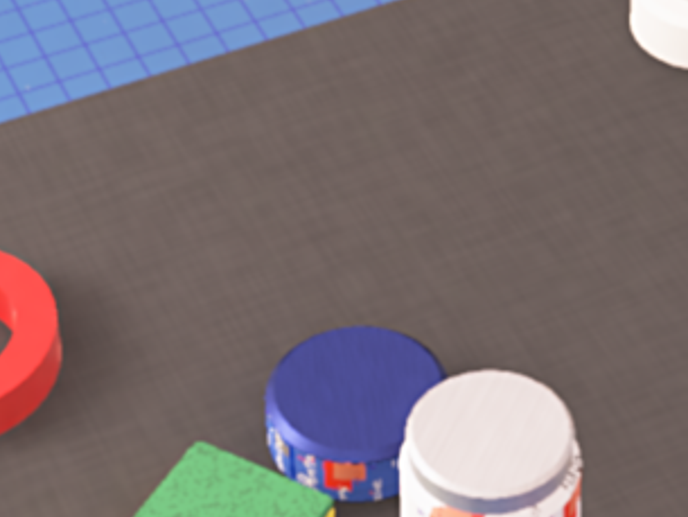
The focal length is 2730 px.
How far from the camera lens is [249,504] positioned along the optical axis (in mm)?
1222

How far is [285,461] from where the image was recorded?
125.6cm

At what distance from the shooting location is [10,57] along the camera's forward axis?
2485 mm

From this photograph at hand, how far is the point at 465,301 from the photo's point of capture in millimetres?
1343

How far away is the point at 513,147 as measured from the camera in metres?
1.421

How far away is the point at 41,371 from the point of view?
4.258 ft

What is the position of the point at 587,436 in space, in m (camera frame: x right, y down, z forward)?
(0.114, 0.084, 1.277)

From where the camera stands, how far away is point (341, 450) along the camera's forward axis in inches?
48.49

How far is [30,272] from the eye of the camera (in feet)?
4.383
